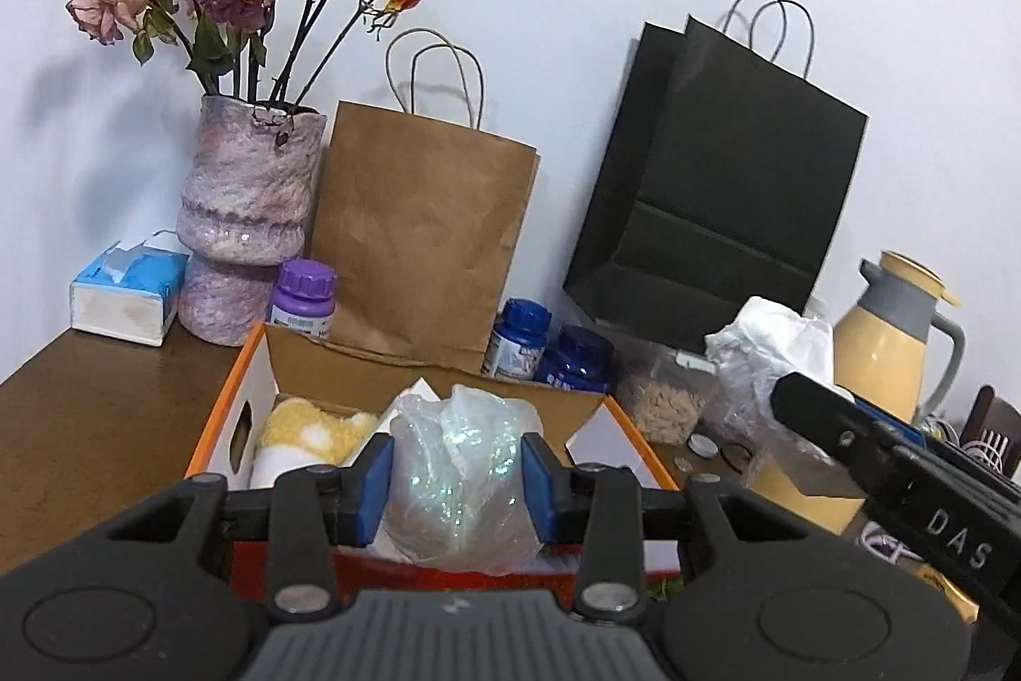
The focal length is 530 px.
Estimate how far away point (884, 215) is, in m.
0.608
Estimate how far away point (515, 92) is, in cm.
53.8
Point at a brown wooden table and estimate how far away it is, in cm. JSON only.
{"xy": [74, 424], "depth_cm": 31.9}
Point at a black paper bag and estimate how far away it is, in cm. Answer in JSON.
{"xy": [721, 185], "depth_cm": 47.6}
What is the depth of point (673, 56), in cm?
45.2
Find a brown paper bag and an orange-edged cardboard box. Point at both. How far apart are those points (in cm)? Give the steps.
Brown paper bag: pixel (419, 241), depth ≈ 51.3 cm
Orange-edged cardboard box: pixel (215, 431), depth ≈ 27.8 cm
Difference across the image ≈ 17.4 cm
Depth difference = 51.3 − 27.8 = 23.5 cm
Distance = √(difference across the image² + depth difference²) = √(17.4² + 23.5²) = 29.2 cm
